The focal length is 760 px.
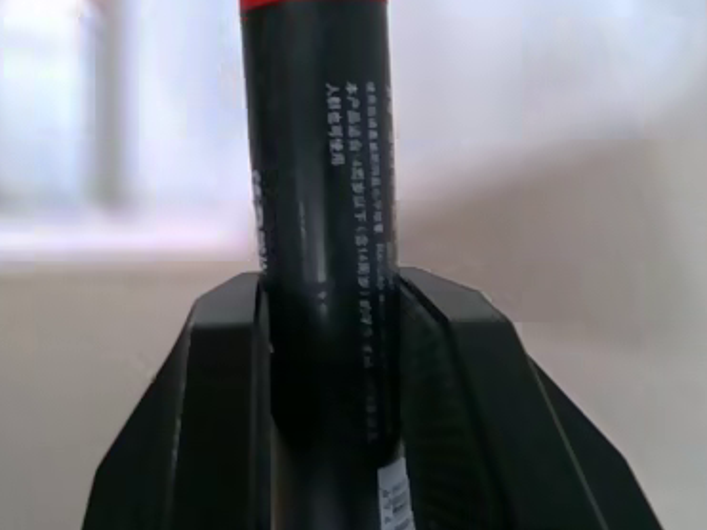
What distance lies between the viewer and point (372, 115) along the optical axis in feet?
0.289

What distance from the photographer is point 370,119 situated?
8.8cm

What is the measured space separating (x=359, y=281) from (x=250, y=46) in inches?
1.21

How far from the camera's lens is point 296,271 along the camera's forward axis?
0.289 feet

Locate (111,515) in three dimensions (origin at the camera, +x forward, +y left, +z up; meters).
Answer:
(0.060, 0.020, -0.021)

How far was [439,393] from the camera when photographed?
7.5 cm

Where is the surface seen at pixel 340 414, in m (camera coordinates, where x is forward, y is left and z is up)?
(0.089, 0.002, -0.017)

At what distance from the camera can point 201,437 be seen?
0.063 meters

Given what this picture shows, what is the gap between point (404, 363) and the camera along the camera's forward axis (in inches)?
3.51

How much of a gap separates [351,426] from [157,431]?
0.030 meters

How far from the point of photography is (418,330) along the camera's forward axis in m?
0.083

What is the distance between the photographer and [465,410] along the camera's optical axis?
0.068 metres

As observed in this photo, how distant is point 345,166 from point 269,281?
1.7 cm

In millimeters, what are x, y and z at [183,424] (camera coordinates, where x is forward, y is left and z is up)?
(64, 15, -14)

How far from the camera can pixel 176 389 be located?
0.068 meters

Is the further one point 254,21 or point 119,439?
point 254,21

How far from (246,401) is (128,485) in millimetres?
12

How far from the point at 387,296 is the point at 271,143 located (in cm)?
2.3

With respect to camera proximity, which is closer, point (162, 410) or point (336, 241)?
point (162, 410)
